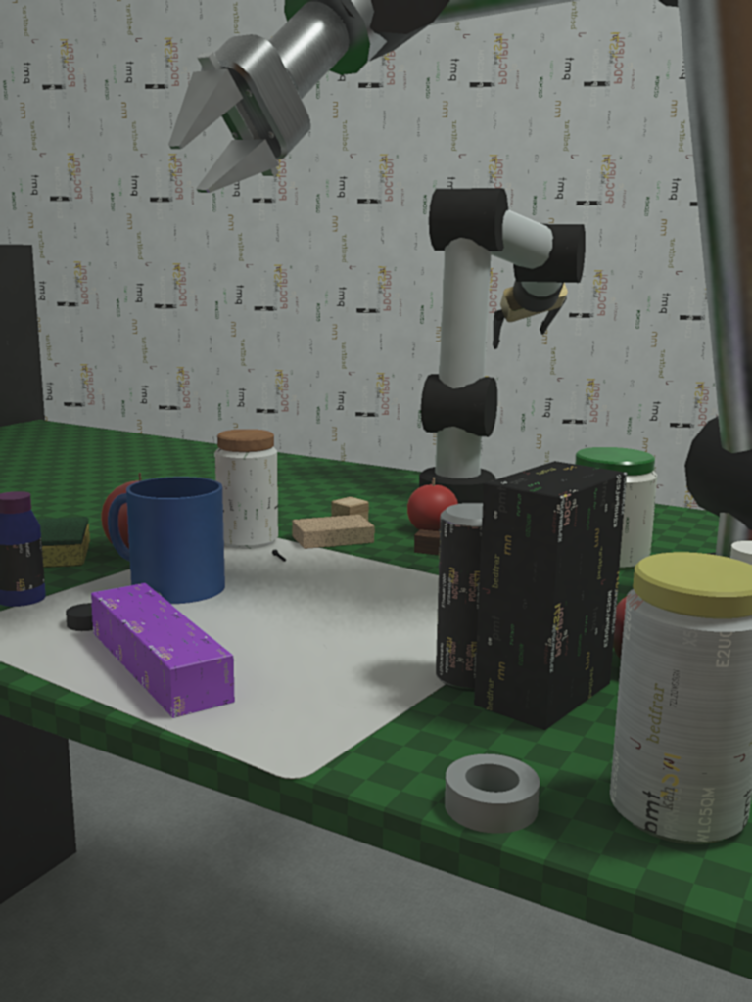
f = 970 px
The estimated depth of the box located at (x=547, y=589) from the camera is 643 mm.
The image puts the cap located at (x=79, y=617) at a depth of 822 mm.
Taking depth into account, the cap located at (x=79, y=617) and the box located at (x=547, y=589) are 410 mm apart.
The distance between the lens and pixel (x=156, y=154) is 3275 mm.
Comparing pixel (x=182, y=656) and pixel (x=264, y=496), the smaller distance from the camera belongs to pixel (x=182, y=656).
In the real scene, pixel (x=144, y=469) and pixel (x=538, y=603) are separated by 913 mm, point to point.
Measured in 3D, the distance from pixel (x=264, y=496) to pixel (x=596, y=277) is 2426 mm.
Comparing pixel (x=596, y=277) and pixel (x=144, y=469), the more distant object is pixel (x=596, y=277).
